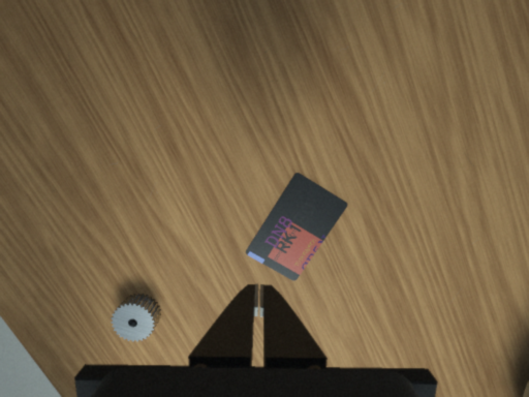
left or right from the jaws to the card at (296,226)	right
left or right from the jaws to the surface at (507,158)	right
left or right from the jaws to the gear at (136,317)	left
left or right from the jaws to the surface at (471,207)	right
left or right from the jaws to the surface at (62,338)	left
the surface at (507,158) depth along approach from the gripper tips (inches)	4
